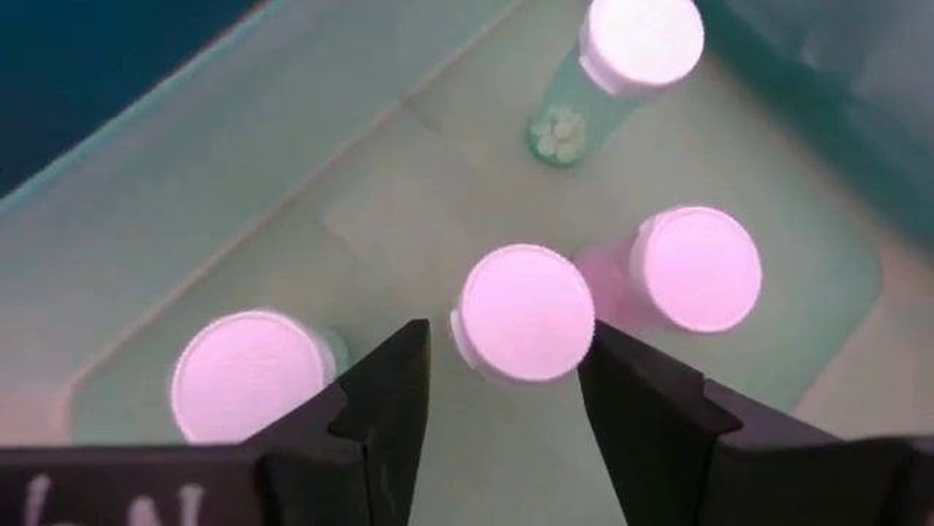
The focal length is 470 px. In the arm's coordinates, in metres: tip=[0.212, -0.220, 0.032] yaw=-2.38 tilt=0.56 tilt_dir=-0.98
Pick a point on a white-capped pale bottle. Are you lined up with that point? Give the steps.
White-capped pale bottle: at (521, 310)
Spot straight below the gripper: (512, 344)
Gap right in the image ≈ -0.004 m
Gap up in the image ≈ 0.006 m
Image right, in the arm's axes = (cos(yaw), sin(yaw)) = (cos(-2.38), sin(-2.38)) = (-0.724, -0.690)
Image up, in the arm's axes = (-sin(yaw), cos(yaw)) = (0.690, -0.724)
Move = gap right · image right + gap up · image up = -0.004 · (-0.724, -0.690) + 0.006 · (0.690, -0.724) = (0.007, -0.002) m
New position = tip + move = (0.212, -0.220) + (0.007, -0.002) = (0.219, -0.222) m
Distance to move = √(0.007² + (-0.002)²) = 0.007 m
Lined up (within 0.02 m)? 0.007 < 0.02, so yes
